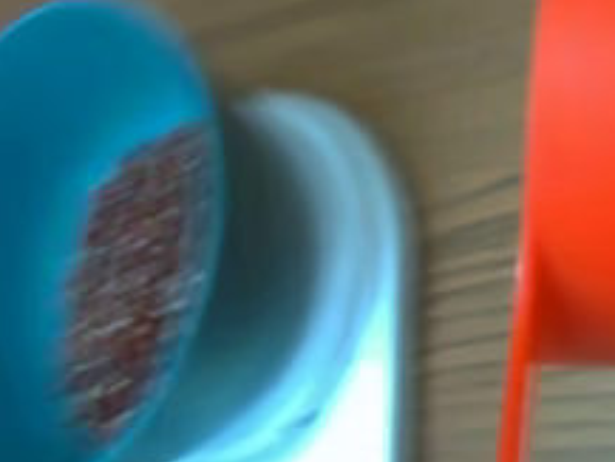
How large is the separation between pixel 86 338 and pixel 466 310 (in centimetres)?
14.7

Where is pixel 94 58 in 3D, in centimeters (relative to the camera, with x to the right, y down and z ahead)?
(-7.3, -6.1, 36.4)

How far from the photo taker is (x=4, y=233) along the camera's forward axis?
398mm

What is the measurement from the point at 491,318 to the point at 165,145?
0.483 ft

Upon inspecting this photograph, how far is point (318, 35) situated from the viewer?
16.26 inches

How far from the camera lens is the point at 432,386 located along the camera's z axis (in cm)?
33.2

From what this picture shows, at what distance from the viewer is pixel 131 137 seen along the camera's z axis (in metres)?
0.40

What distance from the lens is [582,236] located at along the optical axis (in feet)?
0.31

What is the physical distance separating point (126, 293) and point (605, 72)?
287mm

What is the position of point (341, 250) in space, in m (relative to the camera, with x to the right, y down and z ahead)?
(0.013, 0.007, 0.324)

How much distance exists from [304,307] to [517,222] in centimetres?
8.1

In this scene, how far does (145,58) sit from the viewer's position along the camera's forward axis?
0.35 m

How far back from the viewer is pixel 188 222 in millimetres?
353

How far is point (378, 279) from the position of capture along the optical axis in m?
0.33

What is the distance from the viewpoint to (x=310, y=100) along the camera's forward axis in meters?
0.41

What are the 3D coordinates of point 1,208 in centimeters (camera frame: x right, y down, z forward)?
(-11.4, -0.8, 39.6)

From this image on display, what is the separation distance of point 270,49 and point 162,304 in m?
0.14

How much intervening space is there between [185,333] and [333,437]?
87 mm
